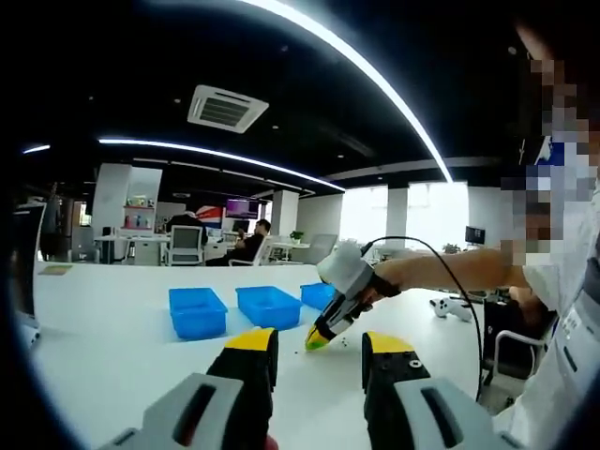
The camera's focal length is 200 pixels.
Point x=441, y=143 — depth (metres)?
From the lens, point x=441, y=143 is about 2.56 metres away.
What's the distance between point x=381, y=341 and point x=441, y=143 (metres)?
The straight-line distance between point x=381, y=341 and point x=441, y=143 is 3.66 metres.
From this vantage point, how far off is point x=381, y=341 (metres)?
Relative to the camera, point x=381, y=341 sits at a depth of 0.09 metres.
